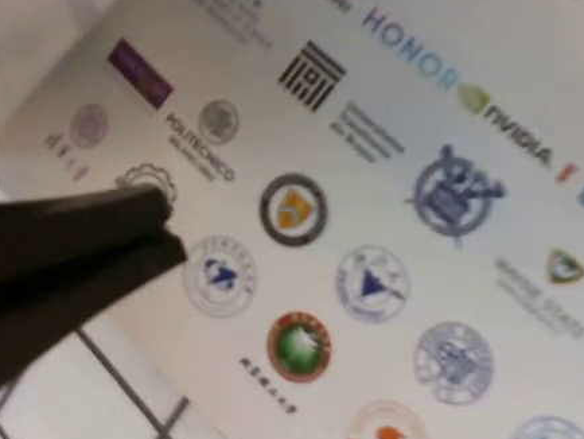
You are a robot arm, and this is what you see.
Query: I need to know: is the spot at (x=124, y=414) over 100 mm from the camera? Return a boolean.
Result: True
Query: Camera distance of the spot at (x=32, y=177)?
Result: About 25.9 cm
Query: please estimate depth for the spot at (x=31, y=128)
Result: About 26.3 cm
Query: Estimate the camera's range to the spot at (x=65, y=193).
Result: About 25.2 cm
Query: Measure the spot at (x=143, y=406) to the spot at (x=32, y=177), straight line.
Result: About 8.1 cm
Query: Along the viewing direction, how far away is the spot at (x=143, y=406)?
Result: About 22.9 cm
